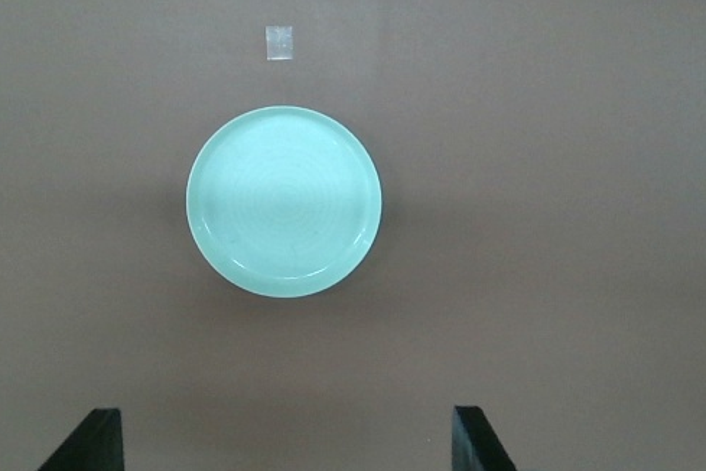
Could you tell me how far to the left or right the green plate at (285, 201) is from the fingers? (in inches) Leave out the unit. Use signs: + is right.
-1
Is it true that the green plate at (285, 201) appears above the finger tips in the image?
yes
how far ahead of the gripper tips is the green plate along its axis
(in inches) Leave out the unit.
15
